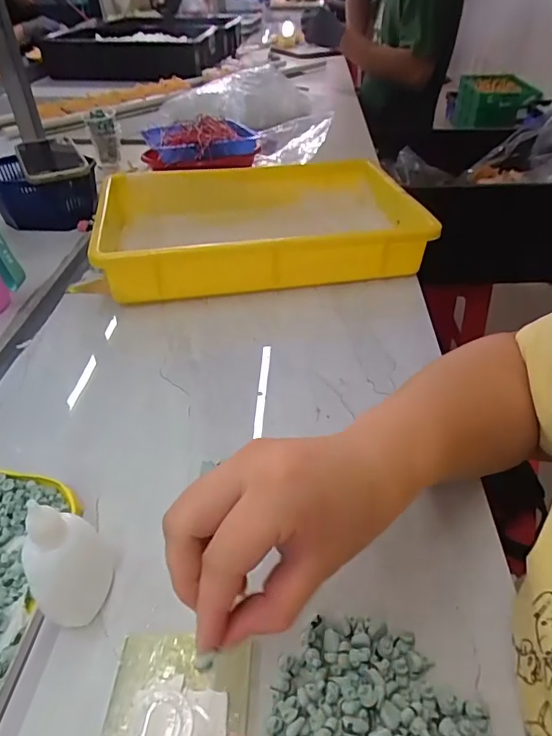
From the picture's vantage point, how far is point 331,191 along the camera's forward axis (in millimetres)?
671

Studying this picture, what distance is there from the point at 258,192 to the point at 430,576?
531 millimetres

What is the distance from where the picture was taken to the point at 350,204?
68.0cm

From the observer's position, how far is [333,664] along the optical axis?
0.824 ft

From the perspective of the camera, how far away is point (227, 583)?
188 millimetres

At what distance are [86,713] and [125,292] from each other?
1.181 feet

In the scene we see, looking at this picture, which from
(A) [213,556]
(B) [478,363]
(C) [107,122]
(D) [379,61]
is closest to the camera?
(A) [213,556]

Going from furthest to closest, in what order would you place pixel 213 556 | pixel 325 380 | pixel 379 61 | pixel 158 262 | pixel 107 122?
pixel 379 61 > pixel 107 122 > pixel 158 262 > pixel 325 380 > pixel 213 556

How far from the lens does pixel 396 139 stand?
120.9 cm

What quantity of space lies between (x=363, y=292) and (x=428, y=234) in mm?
92

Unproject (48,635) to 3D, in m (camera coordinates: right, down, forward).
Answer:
(-0.124, 0.146, 0.264)

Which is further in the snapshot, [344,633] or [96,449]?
[96,449]

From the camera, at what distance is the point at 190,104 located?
3.375 feet

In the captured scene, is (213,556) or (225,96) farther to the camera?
(225,96)

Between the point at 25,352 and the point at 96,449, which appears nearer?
the point at 96,449

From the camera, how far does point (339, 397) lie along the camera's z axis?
0.416 meters

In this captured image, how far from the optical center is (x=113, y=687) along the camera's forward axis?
25.3 cm

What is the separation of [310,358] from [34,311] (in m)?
0.302

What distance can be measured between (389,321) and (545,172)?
2.984 ft

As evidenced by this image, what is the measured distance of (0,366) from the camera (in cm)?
44.9

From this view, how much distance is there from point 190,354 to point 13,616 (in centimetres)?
25.0

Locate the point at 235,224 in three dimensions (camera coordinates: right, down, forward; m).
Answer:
(-0.058, -0.205, 0.695)

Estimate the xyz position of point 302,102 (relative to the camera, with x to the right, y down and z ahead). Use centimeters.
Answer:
(6.2, -61.4, 112.5)
